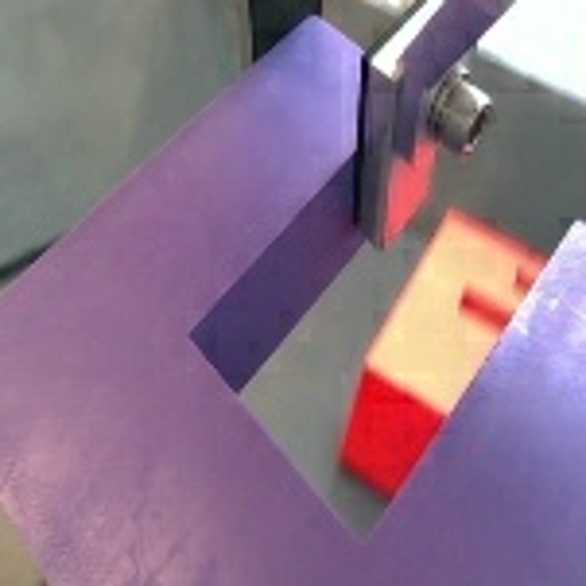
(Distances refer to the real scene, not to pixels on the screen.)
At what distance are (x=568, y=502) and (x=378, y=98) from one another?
58 millimetres

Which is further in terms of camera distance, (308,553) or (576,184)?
(576,184)

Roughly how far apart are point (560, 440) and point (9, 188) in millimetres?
376

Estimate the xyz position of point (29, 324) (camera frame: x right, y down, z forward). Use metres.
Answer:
(-0.043, 0.004, 0.100)

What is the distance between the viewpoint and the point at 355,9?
0.57 metres

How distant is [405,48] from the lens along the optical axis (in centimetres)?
10.3

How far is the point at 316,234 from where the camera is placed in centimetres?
12.0

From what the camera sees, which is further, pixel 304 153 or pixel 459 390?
pixel 459 390

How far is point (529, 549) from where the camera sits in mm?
84

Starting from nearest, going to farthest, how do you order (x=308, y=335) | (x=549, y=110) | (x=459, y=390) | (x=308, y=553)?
(x=308, y=553), (x=459, y=390), (x=308, y=335), (x=549, y=110)

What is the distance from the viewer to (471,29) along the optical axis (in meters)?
0.11

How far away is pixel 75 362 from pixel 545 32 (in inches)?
23.66

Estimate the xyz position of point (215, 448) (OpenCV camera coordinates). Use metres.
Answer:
(-0.011, 0.017, 0.090)

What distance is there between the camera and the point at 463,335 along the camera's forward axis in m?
0.37

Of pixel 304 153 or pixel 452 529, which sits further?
pixel 304 153

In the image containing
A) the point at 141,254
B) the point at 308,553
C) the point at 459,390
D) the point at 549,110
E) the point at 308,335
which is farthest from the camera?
the point at 549,110

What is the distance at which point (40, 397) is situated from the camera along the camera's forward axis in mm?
93

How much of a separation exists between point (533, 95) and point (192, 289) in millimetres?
513

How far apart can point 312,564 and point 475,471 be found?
26 mm

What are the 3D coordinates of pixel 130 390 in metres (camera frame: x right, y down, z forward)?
(-0.025, 0.011, 0.094)

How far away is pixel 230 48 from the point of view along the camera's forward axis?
0.65 metres

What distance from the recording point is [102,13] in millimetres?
500

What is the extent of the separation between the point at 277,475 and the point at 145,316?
30 millimetres
